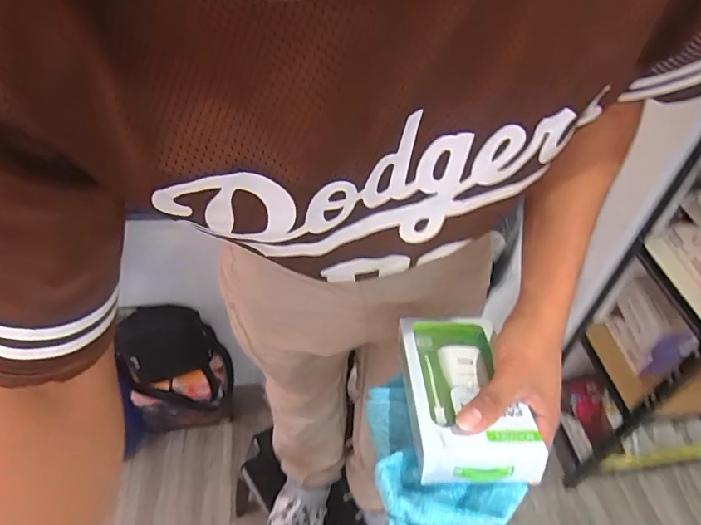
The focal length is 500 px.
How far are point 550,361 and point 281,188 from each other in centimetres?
26.9

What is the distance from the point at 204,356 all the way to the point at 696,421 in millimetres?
1412

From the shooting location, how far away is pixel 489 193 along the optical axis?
0.322 m

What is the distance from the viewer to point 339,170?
0.278 meters

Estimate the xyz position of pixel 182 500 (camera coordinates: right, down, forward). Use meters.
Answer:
(-0.490, 0.693, 1.471)

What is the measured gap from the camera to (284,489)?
108.5 centimetres

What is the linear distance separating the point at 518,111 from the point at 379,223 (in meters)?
0.111

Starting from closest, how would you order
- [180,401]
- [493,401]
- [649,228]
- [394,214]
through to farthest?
[394,214] → [493,401] → [649,228] → [180,401]

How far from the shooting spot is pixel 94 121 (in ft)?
0.722

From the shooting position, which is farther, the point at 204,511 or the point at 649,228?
the point at 204,511

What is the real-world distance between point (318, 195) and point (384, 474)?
21.9 cm

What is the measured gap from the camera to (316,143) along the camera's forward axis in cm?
26.1

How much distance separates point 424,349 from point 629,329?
1027mm

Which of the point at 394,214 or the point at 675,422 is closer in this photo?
the point at 394,214

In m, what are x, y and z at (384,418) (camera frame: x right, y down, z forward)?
(0.031, 0.139, 0.452)

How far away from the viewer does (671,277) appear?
111.6 cm

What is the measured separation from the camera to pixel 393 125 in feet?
0.885

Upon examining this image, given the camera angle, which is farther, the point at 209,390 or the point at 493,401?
the point at 209,390

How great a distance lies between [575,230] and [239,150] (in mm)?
315

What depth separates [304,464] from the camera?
1.029 meters

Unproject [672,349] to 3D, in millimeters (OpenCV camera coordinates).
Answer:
(770, 208, 1208)

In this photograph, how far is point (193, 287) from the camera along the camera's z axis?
1309 millimetres

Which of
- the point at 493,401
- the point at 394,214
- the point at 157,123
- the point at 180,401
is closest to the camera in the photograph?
the point at 157,123
